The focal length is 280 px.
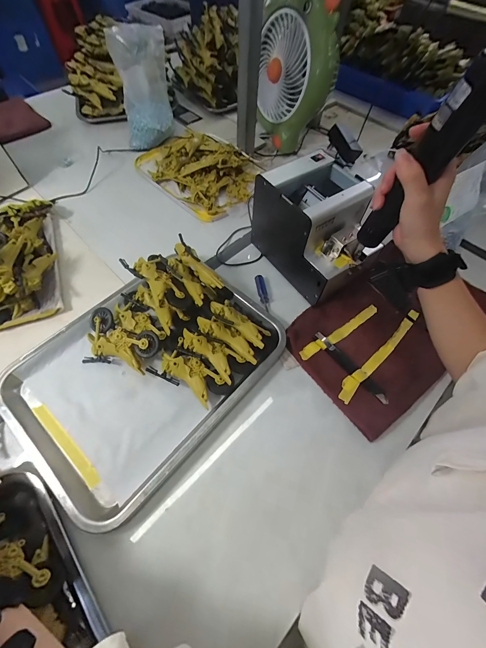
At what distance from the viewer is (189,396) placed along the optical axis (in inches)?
15.32

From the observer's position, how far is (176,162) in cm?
60.1

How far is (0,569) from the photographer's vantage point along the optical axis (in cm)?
27.0

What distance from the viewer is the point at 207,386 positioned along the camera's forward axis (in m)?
0.39

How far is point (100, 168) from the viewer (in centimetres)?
60.7

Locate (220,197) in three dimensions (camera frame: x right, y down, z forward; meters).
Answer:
(-0.046, -0.263, 0.585)

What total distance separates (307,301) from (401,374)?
178mm

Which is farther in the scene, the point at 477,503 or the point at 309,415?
the point at 309,415

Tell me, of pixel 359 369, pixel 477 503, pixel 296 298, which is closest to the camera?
pixel 477 503

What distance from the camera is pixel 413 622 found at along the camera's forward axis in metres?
0.15

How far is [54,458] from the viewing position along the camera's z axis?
346 mm

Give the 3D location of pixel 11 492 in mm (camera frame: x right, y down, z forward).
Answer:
(-273, 199, 332)

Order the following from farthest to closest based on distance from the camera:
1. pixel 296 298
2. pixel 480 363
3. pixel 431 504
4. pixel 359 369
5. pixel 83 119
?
pixel 83 119
pixel 296 298
pixel 359 369
pixel 480 363
pixel 431 504

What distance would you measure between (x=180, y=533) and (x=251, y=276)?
38.0 cm

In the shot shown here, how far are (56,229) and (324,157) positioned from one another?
0.50 metres

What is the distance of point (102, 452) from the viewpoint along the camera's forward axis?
1.181 feet

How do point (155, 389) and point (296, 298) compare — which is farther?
point (296, 298)

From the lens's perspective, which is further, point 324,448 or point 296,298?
point 296,298

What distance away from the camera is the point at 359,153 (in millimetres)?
663

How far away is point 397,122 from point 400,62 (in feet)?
0.57

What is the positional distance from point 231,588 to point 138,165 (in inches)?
29.78

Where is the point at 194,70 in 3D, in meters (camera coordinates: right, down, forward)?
(-0.126, -0.660, 0.733)

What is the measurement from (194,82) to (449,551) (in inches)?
39.11
